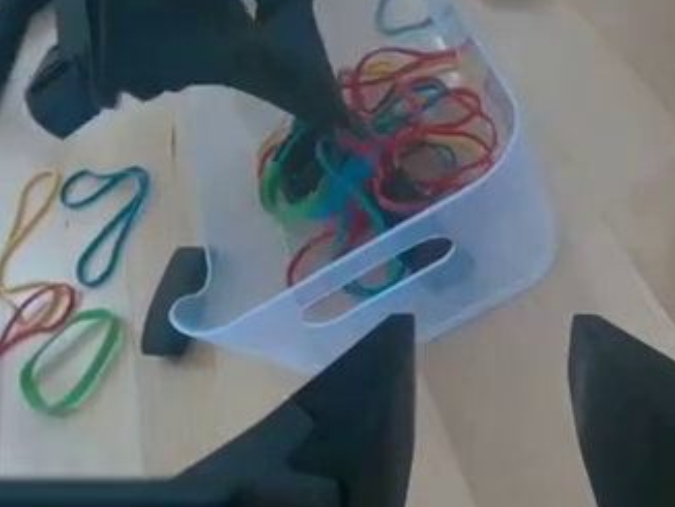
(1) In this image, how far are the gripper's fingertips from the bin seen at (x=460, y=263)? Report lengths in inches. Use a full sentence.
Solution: Measured at the fingertips, my distance to the bin seen at (x=460, y=263) is 5 in.
